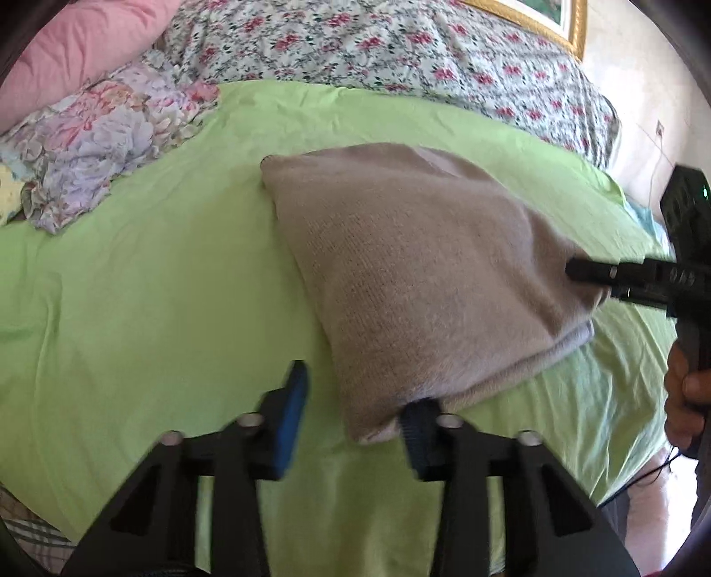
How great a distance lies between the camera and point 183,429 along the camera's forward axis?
0.113 meters

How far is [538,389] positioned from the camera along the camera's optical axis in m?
0.150

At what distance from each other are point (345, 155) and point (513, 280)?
21.6 centimetres

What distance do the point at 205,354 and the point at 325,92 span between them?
0.562m

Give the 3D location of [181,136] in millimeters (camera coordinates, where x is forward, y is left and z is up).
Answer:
(397, 331, 317)

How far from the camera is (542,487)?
44 mm

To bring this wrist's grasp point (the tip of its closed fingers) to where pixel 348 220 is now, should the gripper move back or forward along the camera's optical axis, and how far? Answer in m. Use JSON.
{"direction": "forward", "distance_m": 0.034}

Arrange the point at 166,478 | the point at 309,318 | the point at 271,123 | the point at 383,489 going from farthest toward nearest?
the point at 271,123 > the point at 309,318 > the point at 383,489 > the point at 166,478

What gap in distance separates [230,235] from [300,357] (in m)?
0.137

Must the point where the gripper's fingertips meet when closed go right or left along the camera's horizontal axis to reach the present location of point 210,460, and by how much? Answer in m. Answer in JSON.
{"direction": "left", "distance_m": 0.042}

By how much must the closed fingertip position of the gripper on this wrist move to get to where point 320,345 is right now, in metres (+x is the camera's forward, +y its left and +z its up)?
(0.030, 0.017, 0.006)

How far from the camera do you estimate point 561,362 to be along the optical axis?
0.167m

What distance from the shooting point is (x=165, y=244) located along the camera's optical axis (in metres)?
0.207

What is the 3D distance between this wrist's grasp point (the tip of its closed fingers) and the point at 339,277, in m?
0.048

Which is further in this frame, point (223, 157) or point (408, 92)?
point (408, 92)

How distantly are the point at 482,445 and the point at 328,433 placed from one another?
8.3cm

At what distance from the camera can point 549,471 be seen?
4.9 cm

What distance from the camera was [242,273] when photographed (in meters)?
0.194

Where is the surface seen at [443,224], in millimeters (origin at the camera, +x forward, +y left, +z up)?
(169, -62, 48)

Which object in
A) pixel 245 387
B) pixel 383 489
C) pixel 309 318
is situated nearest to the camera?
pixel 383 489

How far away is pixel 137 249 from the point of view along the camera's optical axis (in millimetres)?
199

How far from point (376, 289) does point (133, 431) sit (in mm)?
158

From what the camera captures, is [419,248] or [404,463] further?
[419,248]

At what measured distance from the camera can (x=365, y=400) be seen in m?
0.109

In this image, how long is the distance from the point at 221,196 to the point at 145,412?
0.774ft

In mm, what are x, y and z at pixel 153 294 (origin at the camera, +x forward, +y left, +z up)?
(170, 149, 2)
